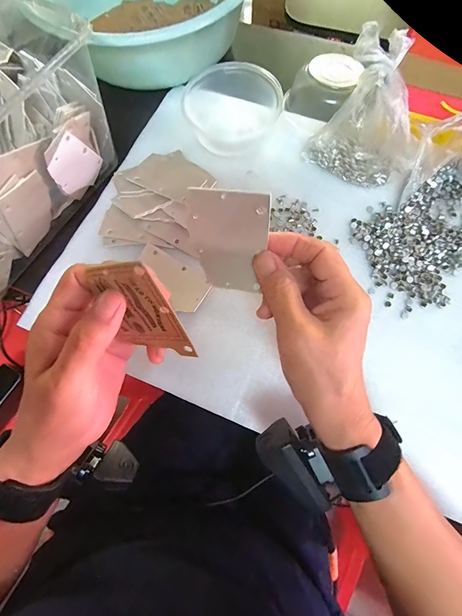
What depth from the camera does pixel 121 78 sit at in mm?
386

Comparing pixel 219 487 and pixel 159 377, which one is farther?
pixel 219 487

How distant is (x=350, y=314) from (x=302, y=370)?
0.152ft

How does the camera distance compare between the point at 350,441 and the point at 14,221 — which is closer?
the point at 350,441

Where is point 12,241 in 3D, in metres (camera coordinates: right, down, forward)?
(-0.223, -0.068, 0.324)

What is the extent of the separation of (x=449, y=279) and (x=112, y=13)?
0.579 metres

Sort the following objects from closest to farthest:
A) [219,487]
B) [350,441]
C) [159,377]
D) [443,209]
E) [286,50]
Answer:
[350,441] → [159,377] → [443,209] → [219,487] → [286,50]

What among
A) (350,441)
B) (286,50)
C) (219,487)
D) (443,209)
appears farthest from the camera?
(286,50)

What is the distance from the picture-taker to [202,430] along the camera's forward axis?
464mm

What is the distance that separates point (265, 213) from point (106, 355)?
0.486ft

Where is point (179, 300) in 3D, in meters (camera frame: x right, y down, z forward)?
(-0.052, -0.007, 0.322)

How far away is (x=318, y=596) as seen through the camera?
33.4 cm

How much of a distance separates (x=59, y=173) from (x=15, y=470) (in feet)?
0.897

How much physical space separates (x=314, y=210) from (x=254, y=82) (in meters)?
0.178

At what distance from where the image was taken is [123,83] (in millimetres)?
396

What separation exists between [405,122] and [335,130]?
7.4 centimetres

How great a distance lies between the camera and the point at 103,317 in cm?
18.1

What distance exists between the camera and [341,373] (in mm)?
195

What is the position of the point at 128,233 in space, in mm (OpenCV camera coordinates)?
(-113, -81, 348)

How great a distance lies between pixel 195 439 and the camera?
1.474 feet

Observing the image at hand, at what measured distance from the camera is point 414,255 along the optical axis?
0.328 meters

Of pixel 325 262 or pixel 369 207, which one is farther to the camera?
pixel 369 207

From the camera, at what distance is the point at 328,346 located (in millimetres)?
194
